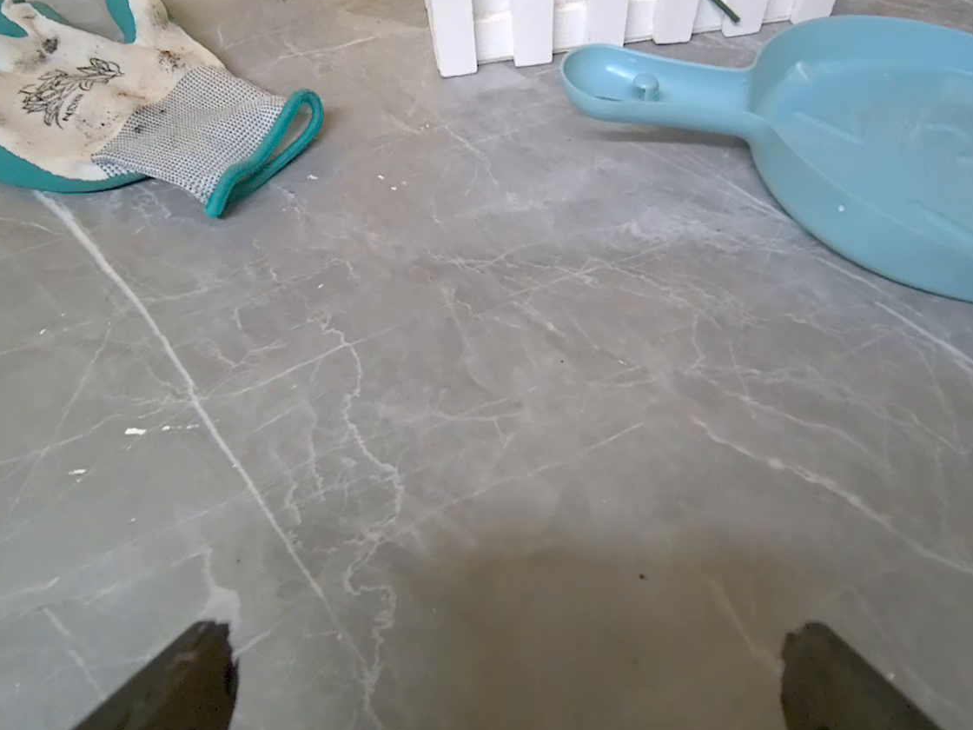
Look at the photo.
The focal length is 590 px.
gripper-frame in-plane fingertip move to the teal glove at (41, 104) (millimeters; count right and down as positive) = -204, -51
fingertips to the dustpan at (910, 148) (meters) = 0.246
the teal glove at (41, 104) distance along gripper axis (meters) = 0.208
